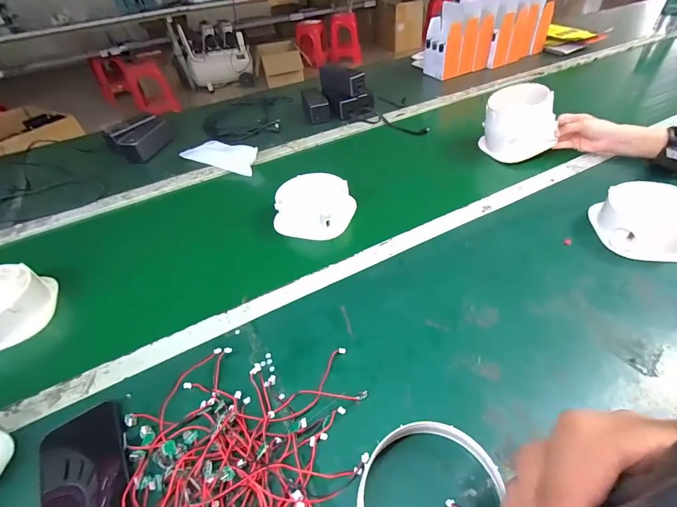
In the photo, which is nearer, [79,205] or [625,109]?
[79,205]

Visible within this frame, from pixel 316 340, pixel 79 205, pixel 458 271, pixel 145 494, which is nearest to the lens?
pixel 145 494

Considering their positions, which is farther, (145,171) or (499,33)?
(499,33)

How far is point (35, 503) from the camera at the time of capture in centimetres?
32.0

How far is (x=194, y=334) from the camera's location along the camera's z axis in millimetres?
449

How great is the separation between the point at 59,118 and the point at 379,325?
71.68 inches

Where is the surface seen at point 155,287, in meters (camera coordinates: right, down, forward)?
(-0.396, 0.077, 0.763)

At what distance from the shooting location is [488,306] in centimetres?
42.7

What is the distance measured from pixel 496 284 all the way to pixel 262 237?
2.033 ft

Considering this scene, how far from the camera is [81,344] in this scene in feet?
2.131

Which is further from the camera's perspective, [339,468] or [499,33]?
[499,33]

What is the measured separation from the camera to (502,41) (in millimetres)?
1032

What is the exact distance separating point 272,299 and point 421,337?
0.696 ft

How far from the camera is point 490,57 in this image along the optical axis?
105.6 centimetres

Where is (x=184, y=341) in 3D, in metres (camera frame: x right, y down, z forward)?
(-0.196, 0.114, 0.443)

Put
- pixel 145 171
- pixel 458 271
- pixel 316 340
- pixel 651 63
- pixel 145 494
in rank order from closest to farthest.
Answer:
pixel 145 494 → pixel 316 340 → pixel 458 271 → pixel 145 171 → pixel 651 63

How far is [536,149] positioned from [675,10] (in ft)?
3.494

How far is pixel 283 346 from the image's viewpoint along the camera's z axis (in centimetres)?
42.7

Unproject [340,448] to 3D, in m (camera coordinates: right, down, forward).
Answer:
(0.002, 0.196, 0.331)

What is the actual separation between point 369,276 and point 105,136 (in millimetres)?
746

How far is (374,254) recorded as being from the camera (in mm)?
528

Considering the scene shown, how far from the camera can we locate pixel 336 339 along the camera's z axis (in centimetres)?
42.3

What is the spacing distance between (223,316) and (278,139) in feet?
1.786
